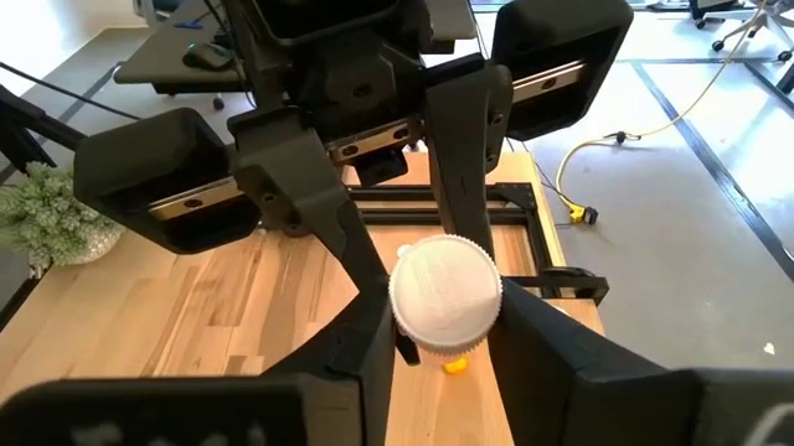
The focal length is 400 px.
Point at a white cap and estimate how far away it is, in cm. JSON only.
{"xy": [446, 291], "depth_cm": 9.0}
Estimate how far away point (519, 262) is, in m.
0.58
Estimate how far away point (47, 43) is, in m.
2.63
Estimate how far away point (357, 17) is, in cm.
13.1
